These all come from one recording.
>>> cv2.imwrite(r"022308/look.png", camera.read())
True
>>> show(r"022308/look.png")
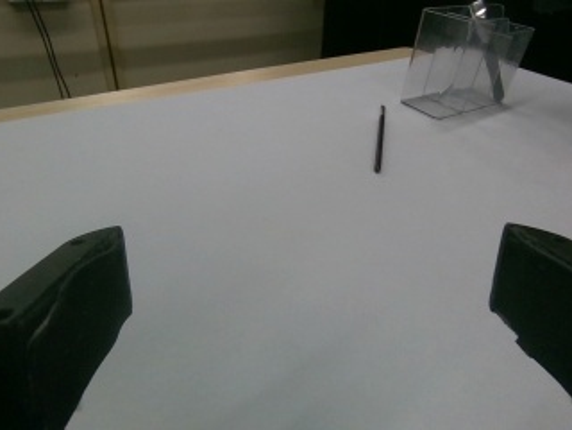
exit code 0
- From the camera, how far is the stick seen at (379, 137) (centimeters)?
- About 37.6 cm
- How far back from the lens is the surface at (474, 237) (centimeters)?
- About 27.3 cm
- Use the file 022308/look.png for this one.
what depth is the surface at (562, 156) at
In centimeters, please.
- About 38.3 cm
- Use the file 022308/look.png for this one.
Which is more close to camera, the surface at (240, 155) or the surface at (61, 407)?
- The surface at (61, 407)
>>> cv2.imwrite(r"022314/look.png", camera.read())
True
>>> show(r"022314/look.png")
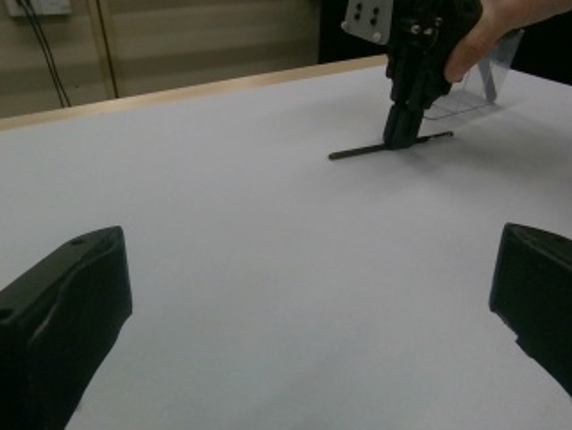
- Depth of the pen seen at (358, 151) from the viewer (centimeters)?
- About 36.4 cm
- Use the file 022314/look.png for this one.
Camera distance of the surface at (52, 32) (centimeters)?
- About 119.2 cm
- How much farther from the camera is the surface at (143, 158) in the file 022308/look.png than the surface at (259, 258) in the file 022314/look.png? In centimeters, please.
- 7.6 cm
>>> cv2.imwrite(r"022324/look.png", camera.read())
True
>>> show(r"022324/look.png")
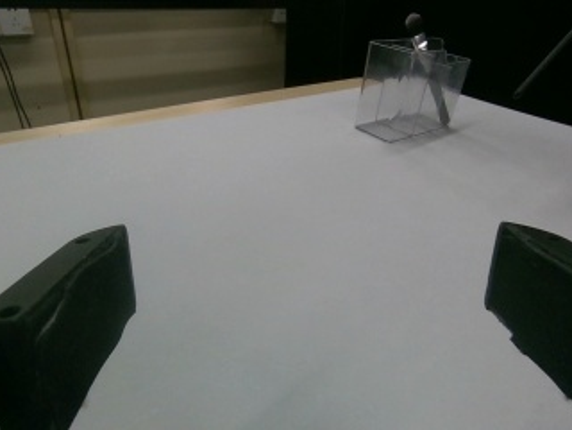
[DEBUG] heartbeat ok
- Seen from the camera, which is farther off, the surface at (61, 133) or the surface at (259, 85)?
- The surface at (259, 85)
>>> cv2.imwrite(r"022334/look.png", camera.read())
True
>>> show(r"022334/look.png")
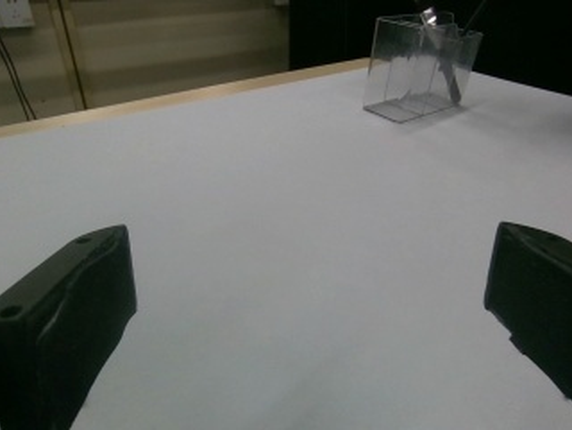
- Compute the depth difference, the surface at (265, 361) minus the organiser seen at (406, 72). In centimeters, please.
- About -22.9 cm
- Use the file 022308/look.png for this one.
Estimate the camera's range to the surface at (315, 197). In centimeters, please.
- About 29.5 cm
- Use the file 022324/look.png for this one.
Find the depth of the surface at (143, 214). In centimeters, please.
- About 29.3 cm
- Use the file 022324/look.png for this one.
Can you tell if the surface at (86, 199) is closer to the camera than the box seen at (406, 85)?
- Yes
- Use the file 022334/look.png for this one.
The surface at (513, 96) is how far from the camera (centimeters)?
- About 54.4 cm
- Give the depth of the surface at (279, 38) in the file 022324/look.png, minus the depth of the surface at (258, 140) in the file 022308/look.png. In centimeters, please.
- 142.0 cm
